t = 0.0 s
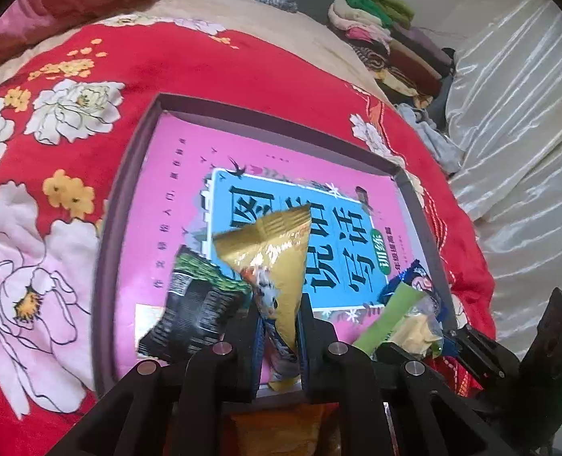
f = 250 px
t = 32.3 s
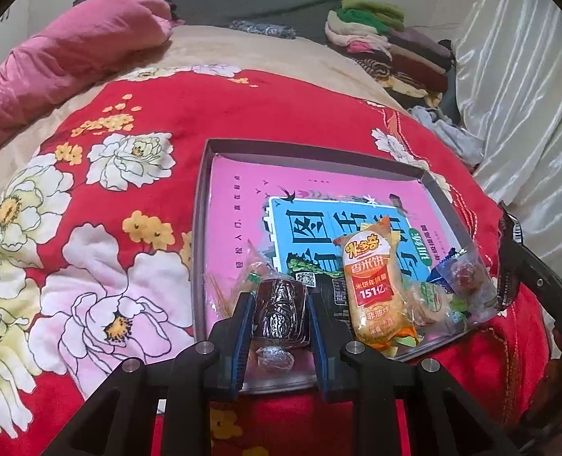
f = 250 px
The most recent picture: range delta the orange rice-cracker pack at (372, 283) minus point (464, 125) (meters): -1.13
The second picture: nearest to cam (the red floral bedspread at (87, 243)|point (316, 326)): point (316, 326)
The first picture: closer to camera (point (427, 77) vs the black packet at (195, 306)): black packet at (195, 306)
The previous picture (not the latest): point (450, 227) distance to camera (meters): 0.33
